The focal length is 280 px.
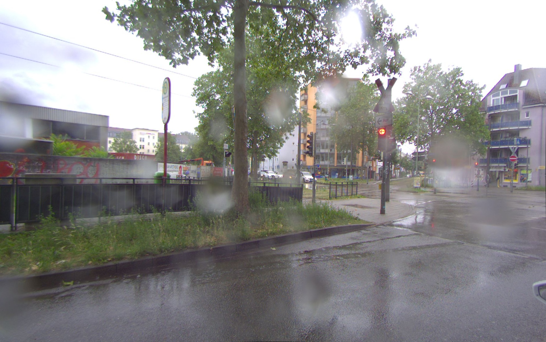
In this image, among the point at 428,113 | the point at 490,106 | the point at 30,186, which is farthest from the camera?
the point at 490,106

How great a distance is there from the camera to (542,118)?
137ft

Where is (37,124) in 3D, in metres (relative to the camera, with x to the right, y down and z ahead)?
(-15.39, -3.03, 18.13)

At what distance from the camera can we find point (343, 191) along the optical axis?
68.1ft

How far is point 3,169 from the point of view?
12.5 metres

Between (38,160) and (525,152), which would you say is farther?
(525,152)

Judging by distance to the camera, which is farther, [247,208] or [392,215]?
[392,215]

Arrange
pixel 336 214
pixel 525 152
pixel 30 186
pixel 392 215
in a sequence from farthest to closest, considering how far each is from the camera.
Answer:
pixel 525 152
pixel 392 215
pixel 336 214
pixel 30 186

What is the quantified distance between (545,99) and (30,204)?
5836cm

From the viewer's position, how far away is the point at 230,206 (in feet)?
22.4

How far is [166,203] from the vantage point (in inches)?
291

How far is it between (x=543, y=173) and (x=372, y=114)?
156ft

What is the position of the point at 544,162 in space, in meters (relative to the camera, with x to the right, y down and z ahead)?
(40.04, -1.44, 41.69)

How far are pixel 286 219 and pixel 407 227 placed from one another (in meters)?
3.32

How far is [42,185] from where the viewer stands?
566 cm

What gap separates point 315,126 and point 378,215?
2324 inches

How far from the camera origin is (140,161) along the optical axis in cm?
1834

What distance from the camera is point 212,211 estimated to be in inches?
255

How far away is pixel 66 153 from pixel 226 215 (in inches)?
519

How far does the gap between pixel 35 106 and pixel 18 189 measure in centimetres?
1678

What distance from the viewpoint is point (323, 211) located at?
8778mm

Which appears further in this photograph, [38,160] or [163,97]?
[38,160]

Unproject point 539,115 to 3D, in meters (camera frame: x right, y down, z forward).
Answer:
(39.27, -8.19, 41.61)
